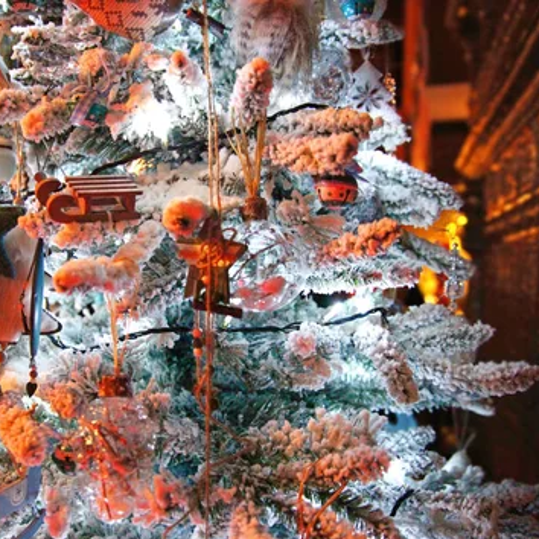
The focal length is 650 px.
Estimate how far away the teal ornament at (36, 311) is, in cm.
66.9
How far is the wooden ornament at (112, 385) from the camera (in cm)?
63.6
